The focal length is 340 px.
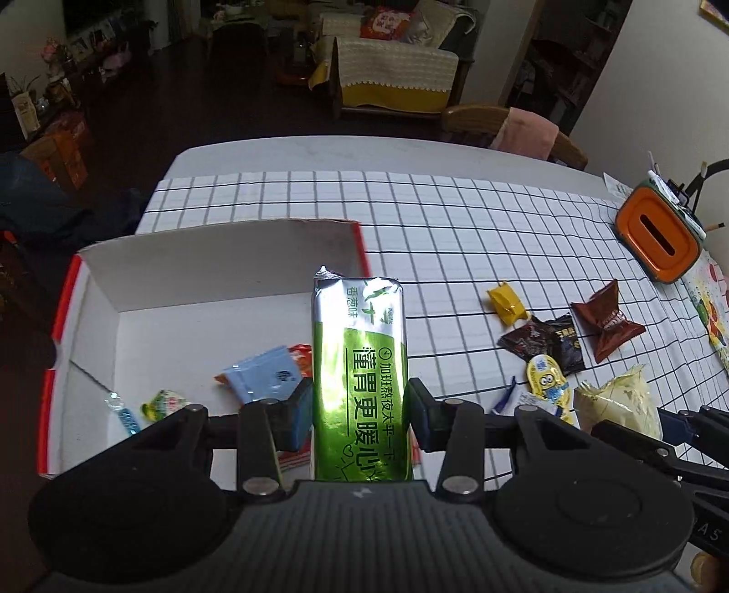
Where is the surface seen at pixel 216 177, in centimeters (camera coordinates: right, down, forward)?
(-22.0, -19.3, 46.3)

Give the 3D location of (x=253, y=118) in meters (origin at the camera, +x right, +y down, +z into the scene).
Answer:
(-0.674, -1.159, 1.835)

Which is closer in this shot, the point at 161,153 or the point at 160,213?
the point at 160,213

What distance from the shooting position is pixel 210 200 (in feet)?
1.433

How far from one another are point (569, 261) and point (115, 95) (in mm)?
3491

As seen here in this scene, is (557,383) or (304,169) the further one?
(304,169)

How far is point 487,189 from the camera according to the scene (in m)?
0.533

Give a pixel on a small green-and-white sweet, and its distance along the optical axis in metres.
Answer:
(164, 403), 0.270 metres

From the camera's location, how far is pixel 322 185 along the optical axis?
1.565ft

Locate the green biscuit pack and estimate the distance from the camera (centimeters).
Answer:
(359, 378), 14.1 centimeters

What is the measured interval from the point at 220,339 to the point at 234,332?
0.017 m

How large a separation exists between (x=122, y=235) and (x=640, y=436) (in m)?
0.989

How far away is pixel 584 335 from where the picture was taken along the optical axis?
0.402m

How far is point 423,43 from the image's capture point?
1556 mm

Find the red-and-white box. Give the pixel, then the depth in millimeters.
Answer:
[218,255], 299 millimeters

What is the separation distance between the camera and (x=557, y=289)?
1.436 ft

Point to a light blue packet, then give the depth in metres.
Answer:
(262, 372), 0.274 metres

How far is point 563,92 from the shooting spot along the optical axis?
2333 mm

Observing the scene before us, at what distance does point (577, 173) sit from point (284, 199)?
67.8cm

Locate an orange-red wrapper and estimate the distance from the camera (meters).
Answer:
(300, 353), 0.306 meters

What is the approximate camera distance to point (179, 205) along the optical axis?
426 millimetres

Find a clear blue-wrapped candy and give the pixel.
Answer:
(121, 410)

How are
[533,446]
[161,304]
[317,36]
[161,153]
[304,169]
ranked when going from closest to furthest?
1. [533,446]
2. [161,304]
3. [304,169]
4. [161,153]
5. [317,36]
